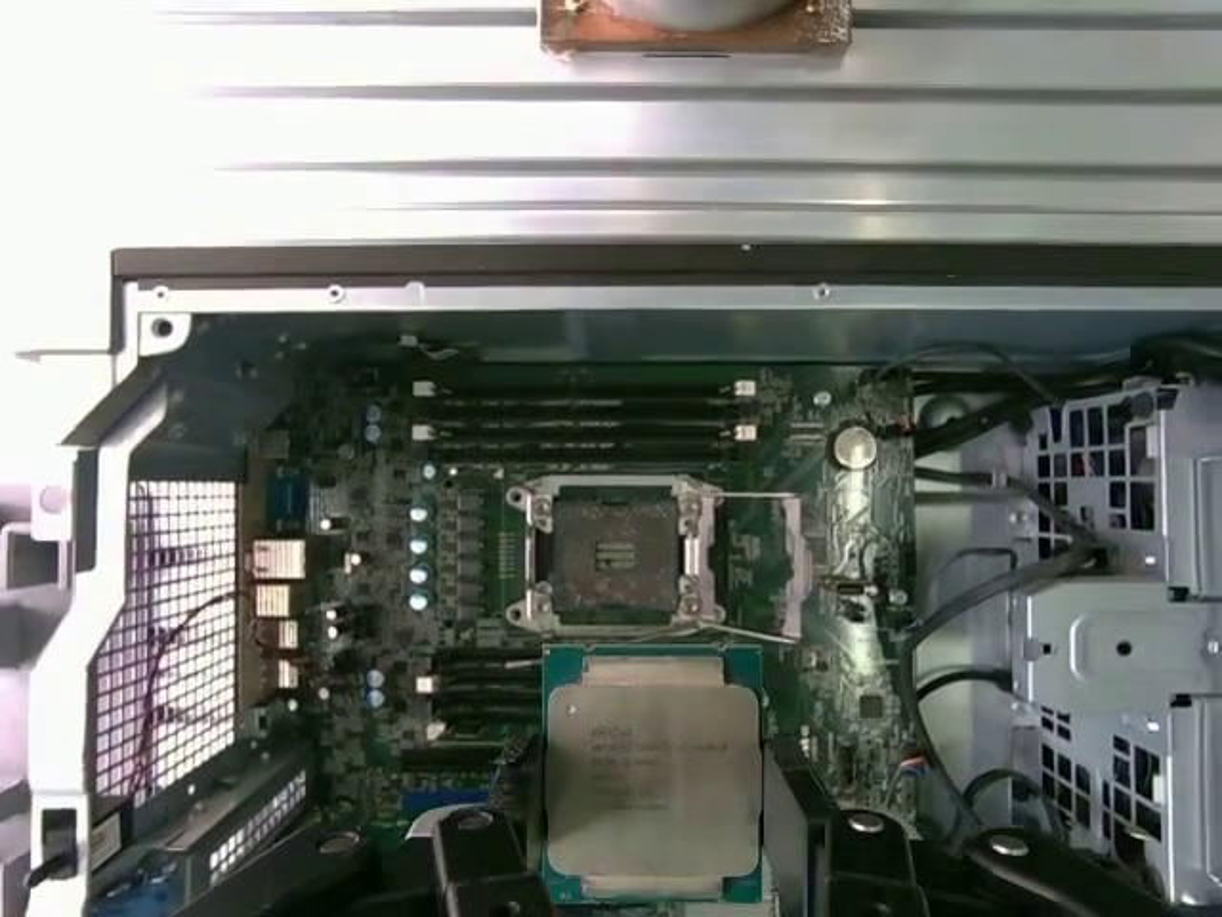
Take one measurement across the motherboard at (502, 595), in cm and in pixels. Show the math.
Real span ≈ 29.9 cm
Opposite edges: (256, 595), (909, 595)
Span in pixels = 909 − 256 = 653 px
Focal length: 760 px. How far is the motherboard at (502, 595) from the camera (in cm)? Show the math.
Distance from the camera = focal length × real span ÷ span in pixels = 760 × 29.9 ÷ 653 = 34.8 cm
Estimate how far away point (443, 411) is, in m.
0.356
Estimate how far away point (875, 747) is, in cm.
35.8
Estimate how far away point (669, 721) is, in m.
0.152
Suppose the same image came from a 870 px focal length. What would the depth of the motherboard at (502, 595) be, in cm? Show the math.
Distance from the camera = focal length × real span ÷ span in pixels = 870 × 29.9 ÷ 653 = 39.8 cm
